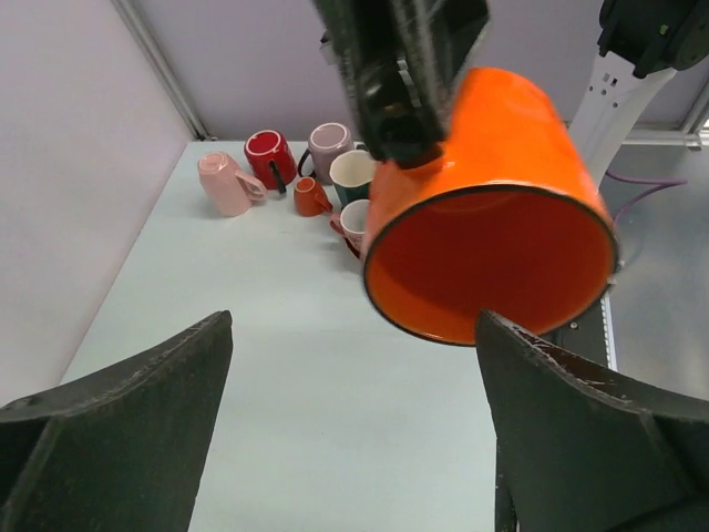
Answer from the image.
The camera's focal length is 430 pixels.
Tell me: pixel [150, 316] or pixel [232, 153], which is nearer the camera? Pixel [150, 316].
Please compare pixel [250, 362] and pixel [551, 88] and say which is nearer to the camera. Pixel [250, 362].
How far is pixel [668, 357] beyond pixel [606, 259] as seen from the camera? 44.4 cm.
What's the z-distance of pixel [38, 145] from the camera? 67.6 cm.
